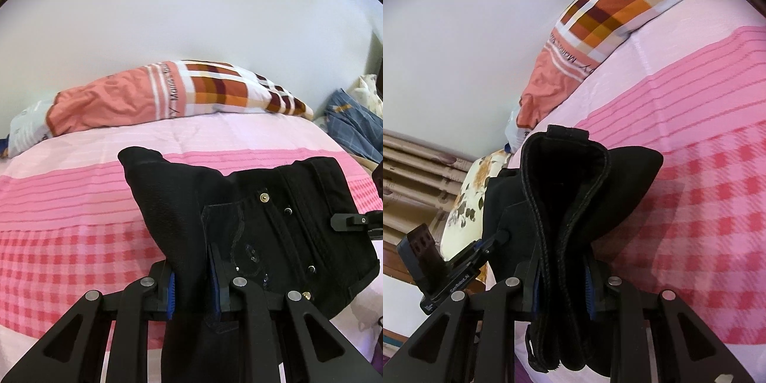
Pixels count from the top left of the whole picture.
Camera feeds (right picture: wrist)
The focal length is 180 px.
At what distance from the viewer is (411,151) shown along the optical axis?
819mm

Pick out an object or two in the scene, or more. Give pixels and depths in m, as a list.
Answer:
- floral pillow (468,200): 0.756 m
- pants (563,182): 0.123 m

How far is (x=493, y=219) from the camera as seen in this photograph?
0.24 m

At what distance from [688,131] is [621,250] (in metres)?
0.13

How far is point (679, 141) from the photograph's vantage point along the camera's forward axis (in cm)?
14.1

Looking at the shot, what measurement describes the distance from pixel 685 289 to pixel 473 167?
3.405ft

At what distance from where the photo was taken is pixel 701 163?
11.7 cm

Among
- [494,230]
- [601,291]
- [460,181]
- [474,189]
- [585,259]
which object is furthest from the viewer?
[460,181]

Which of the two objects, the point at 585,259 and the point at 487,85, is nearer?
the point at 585,259

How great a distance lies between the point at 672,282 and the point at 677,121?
0.14 m

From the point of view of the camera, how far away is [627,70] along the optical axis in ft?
0.78

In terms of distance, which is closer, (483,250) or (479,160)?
(483,250)

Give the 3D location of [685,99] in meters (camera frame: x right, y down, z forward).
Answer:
(0.112, -0.093, 0.140)

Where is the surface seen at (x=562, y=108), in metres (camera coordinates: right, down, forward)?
(-0.028, -0.210, 0.427)

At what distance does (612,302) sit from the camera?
0.07 m

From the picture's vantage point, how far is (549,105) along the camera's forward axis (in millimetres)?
468

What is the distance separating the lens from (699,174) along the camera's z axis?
0.12 m

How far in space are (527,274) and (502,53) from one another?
0.63m
